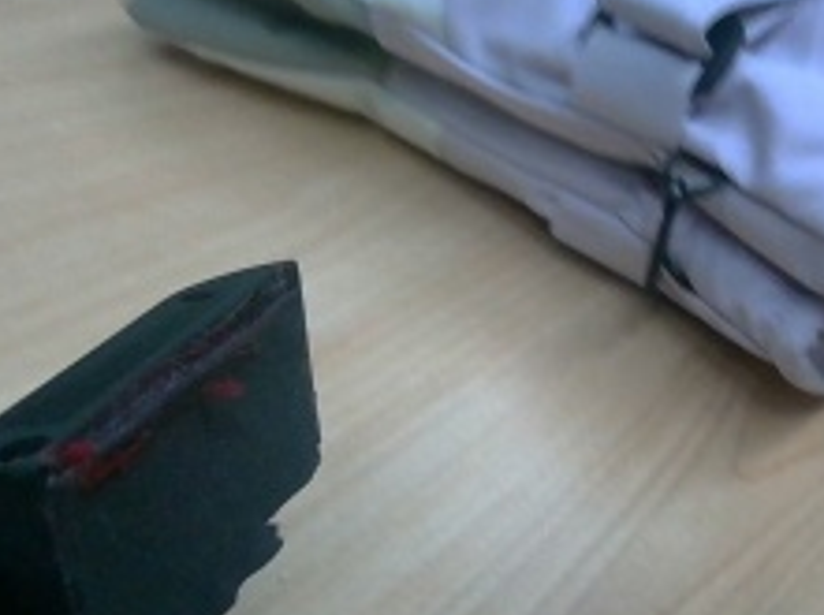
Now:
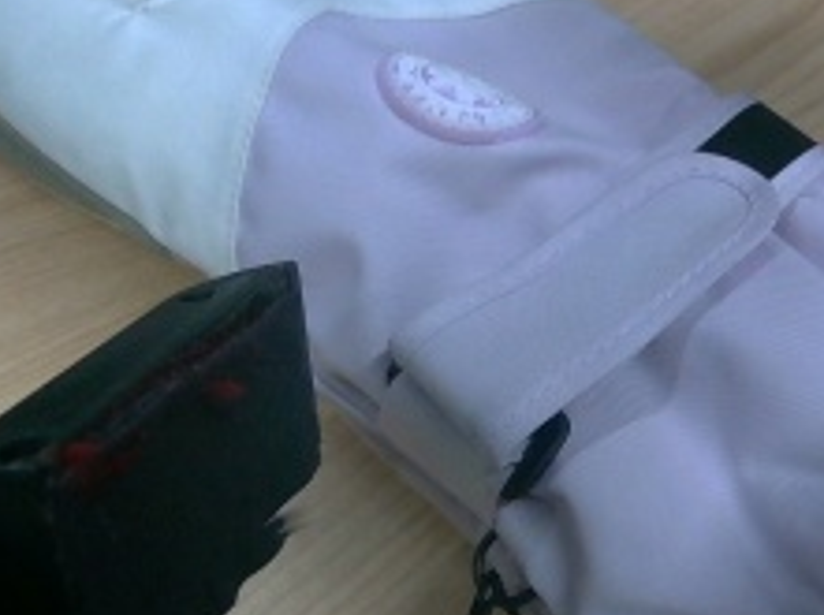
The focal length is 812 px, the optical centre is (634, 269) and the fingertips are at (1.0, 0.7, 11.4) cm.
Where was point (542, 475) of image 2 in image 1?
[724, 70]
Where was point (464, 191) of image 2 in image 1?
out of view
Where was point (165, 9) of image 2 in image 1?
out of view
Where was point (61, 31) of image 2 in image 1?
out of view
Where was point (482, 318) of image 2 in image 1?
out of view
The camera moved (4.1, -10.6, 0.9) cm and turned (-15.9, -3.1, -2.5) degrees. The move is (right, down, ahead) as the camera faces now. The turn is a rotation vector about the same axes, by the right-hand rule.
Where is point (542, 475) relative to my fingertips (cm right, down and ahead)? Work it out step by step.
Match in image 1: (724, 70)
Lens distortion: small
Corrected for the turn = (724, 70) rotated by (15.9, 3.1, 2.5) degrees = (797, -191)
Disparity in y = -191 - 475 = -666 px
Pixels from centre = -191 - 269 = -460 px
Depth = (focal length · move down - pixels from centre · move ahead) / disparity = (812 · (-10.6) - (-460) · 0.9) / (-666) = (-8607.2 - (-414)) / (-666) = -8193.2 / (-666) = 12.3 cm
Right of the camera = (x - centre x) · depth / focal length = (542 - 634) · 12.3 / 812 = -1.4 cm
Down from the camera = (y - centre y) · depth / focal length = (475 - 269) · 12.3 / 812 = 3.1 cm
Offset = (right, down, depth) - fingertips = (-1.4, 3.1, 12.3) - (1.0, 0.7, 11.4) = (-2.4, 2.4, 0.9) cm
Between the fingers? no
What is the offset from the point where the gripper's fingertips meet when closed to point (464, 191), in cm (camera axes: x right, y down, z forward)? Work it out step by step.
Match in image 1: out of view, so can't triangulate
Depth ≈ 14.2 cm
Right of the camera = (x - centre x) · depth / focal length = (464 - 634) · 14.2 / 812 = -3.0 cm
Down from the camera = (y - centre y) · depth / focal length = (191 - 269) · 14.2 / 812 = -1.4 cm
Offset = (right, down, depth) - fingertips = (-3.0, -1.4, 14.2) - (1.0, 0.7, 11.4) = (-4.0, -2.1, 2.8) cm
Between the fingers? no
